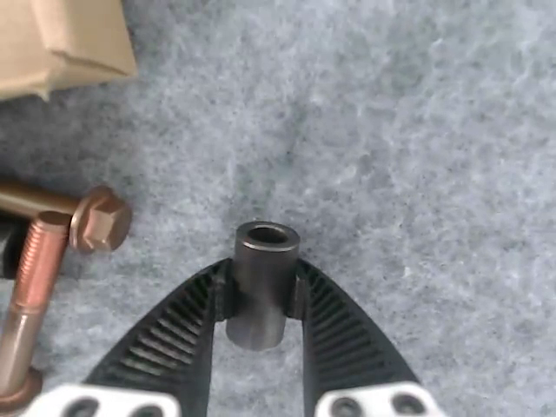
How far into the scene is the surface at <275, 22>, counting from the camera? A rough figure will do. 5 inches
Checking: how far is the surface at <189, 396> from my camera right now? A rough figure will do. 3 inches
Depth to the surface at <118, 290>, please. A rough figure will do. 5 inches
Straight-line distance, the surface at <152, 362> to the surface at <383, 27>? A rough figure will do. 4 inches
Which of these is closer to the viewer: the surface at <152, 362> or the surface at <303, 209>? the surface at <152, 362>
Estimate how far the surface at <189, 396> lies from the surface at <303, 209> in the physical scene. A rough figure will do. 3 inches
I want to know how far the surface at <420, 249> is from the camera. A rough figure will do. 5 inches
What depth does the camera see the surface at <383, 27> at? A rough figure will do. 5 inches
